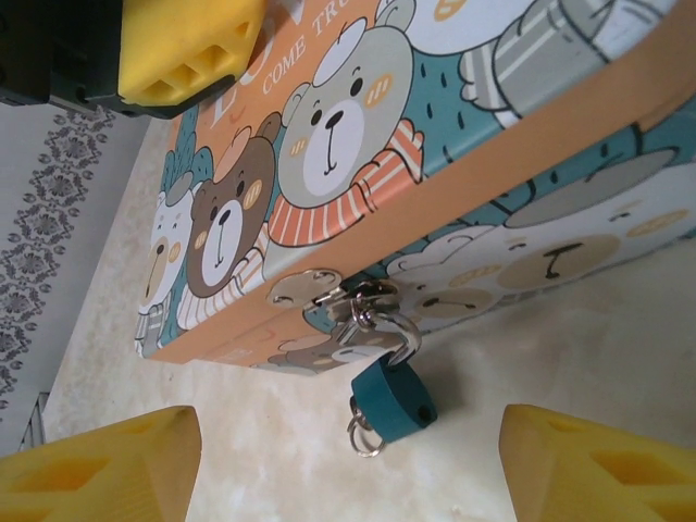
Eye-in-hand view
Operator: i need the depth for the spot at pixel (x=591, y=99)
(in inches)
Robot: approx. 2.3 in
Operator: i need the depth for the spot at pixel (x=158, y=388)
(in inches)
Robot: approx. 12.3 in
Operator: i need the depth for the spot at pixel (x=570, y=335)
(in inches)
Robot: approx. 4.6 in
Operator: i need the depth for the spot at pixel (x=463, y=184)
(in inches)
Robot: approx. 2.9 in
Operator: i need the depth for the spot at pixel (x=603, y=481)
(in inches)
Robot: approx. 2.4 in
Operator: i need the depth for the spot at pixel (x=351, y=163)
(in inches)
Robot: approx. 3.4 in
Operator: How far away from the viewer does the spot at pixel (x=561, y=326) sit in inches?
Robot: approx. 4.7 in
